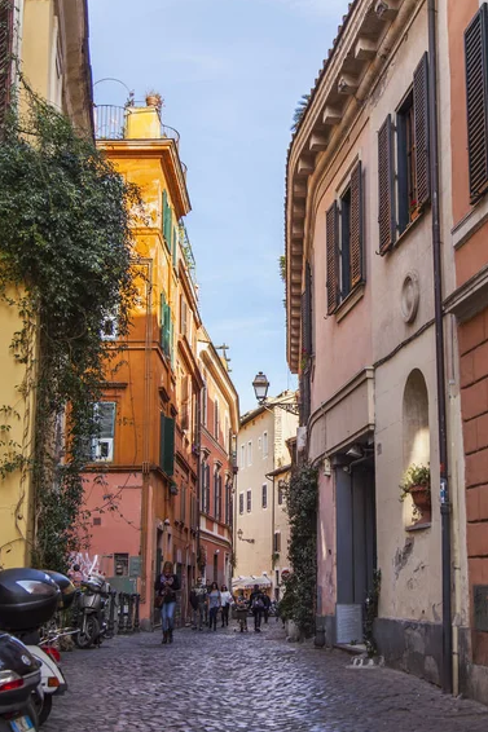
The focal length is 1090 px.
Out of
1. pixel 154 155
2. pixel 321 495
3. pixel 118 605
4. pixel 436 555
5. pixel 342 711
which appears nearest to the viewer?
pixel 342 711

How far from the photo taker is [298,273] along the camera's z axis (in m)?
24.1

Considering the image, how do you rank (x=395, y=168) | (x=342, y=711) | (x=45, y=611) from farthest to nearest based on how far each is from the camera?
(x=395, y=168), (x=342, y=711), (x=45, y=611)

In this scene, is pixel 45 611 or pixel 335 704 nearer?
pixel 45 611

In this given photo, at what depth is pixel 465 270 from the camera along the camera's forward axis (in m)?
10.6

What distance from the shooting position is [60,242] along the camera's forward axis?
41.7 ft

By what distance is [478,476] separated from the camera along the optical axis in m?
10.1

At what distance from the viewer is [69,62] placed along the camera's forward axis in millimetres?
16675

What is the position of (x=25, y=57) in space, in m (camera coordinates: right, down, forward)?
(-2.69, -3.80, 13.42)

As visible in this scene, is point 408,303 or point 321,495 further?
point 321,495

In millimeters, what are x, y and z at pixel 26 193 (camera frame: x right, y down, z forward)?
(-2510, -1995, 12603)

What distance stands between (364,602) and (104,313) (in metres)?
6.01

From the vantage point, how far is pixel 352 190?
52.9ft

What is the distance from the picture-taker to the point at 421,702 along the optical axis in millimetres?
9750

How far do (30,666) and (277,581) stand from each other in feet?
190

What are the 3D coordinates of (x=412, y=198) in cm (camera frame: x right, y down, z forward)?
(206, -205, 1335)

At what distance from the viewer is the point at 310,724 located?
8.53 metres

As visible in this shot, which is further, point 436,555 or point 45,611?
point 436,555

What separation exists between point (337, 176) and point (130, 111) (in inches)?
629

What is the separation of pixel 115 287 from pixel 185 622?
26781 millimetres

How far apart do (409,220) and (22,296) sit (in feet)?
15.4

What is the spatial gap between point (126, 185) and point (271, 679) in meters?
6.50

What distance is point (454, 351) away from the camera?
1089 centimetres
